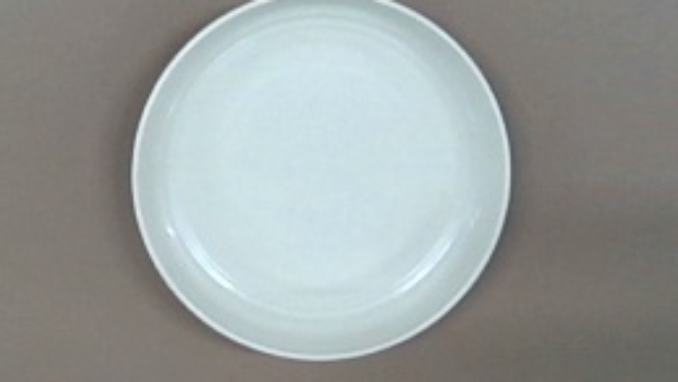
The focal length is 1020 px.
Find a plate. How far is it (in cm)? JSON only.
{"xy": [320, 163], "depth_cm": 55.0}
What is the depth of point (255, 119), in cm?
54.5
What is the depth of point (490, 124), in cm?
53.1
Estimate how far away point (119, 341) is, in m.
0.572
